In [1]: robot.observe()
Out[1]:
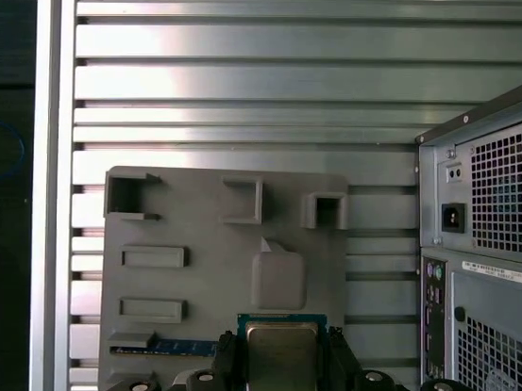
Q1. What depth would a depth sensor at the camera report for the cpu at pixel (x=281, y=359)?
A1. About 15 centimeters.

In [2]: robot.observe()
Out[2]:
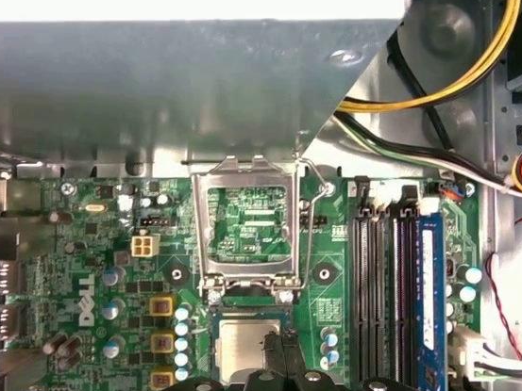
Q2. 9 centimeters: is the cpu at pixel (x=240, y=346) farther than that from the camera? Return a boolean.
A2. True

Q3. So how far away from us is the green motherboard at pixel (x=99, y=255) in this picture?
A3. About 19 centimeters.

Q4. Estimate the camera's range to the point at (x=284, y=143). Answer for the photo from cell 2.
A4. About 15 centimeters.

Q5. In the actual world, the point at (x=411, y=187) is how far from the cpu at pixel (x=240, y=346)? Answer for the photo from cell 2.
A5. About 11 centimeters.

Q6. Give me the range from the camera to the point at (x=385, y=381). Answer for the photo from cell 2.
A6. About 10 centimeters.

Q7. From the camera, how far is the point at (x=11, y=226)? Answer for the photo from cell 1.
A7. About 119 centimeters.

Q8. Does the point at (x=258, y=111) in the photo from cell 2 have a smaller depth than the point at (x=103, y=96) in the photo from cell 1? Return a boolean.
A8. True

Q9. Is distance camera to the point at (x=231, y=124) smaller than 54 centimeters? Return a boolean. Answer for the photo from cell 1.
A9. True

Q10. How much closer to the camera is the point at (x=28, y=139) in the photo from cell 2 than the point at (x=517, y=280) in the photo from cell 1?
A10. 7 centimeters.

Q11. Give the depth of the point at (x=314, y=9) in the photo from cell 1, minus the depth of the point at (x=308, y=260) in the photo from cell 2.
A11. 17 centimeters.

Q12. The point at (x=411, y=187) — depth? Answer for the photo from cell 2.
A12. About 17 centimeters.

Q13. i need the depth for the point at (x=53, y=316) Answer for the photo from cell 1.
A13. About 34 centimeters.

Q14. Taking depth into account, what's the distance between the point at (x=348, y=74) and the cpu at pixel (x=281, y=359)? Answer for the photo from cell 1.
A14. About 28 centimeters.

